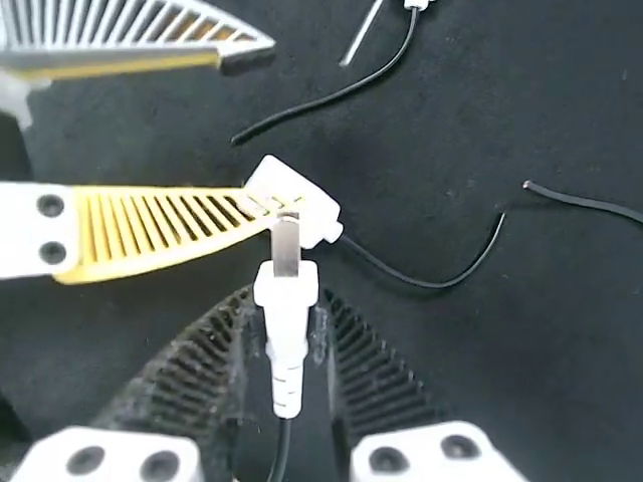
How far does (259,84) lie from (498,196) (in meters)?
0.151

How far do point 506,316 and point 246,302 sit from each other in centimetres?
21.5

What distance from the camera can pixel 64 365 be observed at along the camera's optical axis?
9.90 inches

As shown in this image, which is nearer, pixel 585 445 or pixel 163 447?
pixel 163 447

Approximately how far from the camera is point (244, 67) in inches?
9.67

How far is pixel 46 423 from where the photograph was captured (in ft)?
0.833

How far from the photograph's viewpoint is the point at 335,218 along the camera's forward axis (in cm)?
23.9

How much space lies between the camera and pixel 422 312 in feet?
0.892

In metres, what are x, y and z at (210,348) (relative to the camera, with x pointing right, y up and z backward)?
(-0.023, -0.025, -0.098)

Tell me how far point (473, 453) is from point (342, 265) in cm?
19.2

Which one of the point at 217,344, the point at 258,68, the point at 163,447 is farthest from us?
the point at 258,68

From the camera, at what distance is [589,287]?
28.2cm

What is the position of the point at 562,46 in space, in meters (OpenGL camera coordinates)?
(0.142, 0.109, -0.264)

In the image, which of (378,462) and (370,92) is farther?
(370,92)

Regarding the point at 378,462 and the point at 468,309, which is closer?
the point at 378,462

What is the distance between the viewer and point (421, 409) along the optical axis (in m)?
0.082

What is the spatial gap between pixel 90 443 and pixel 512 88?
0.269 m

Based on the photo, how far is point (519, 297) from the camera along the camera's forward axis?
0.910ft

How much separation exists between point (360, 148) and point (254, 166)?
0.060 m

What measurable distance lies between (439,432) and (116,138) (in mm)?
226

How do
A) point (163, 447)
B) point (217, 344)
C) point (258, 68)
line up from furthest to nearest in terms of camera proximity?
point (258, 68)
point (217, 344)
point (163, 447)

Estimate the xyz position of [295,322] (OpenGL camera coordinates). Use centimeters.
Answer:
(-0.5, -2.1, -10.8)

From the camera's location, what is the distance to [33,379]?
250 mm
